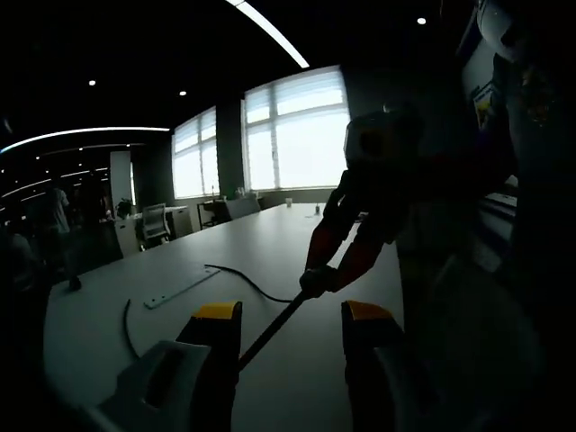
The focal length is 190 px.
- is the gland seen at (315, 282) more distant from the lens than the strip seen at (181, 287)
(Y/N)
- N.
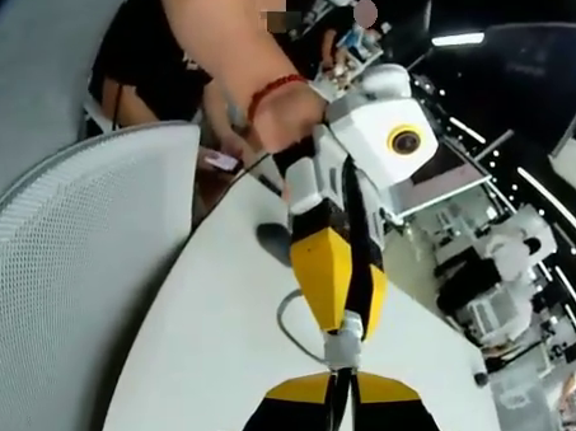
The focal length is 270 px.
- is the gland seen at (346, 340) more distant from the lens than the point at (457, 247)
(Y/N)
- N.
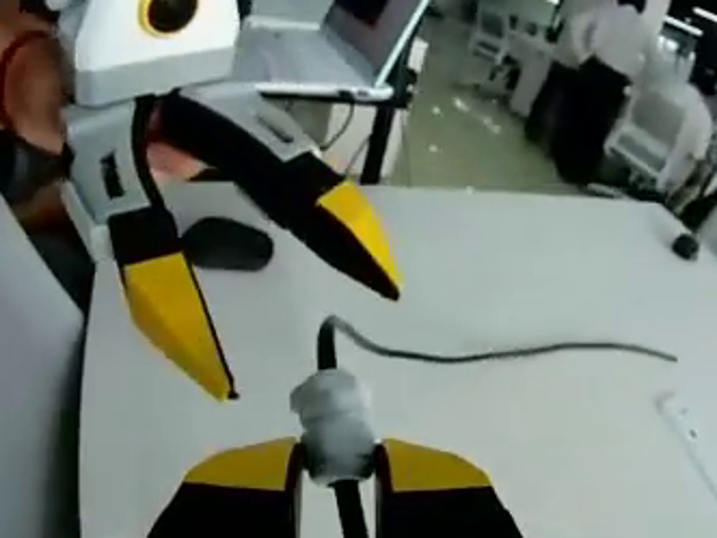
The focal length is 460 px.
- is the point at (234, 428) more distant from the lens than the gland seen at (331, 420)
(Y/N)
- Y.
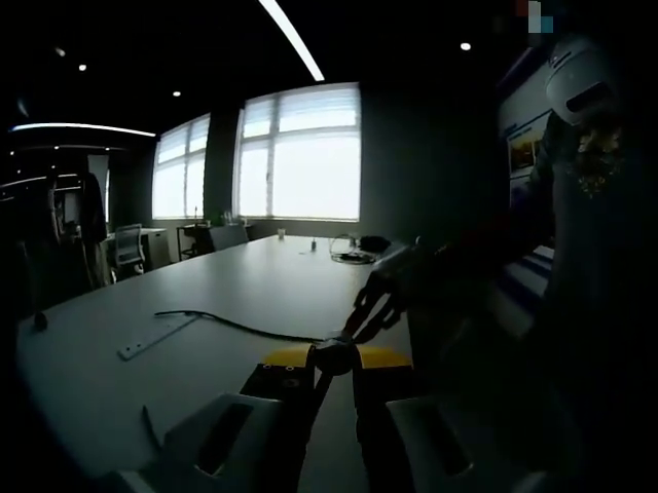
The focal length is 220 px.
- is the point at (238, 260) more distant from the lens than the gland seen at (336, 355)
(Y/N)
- Y.
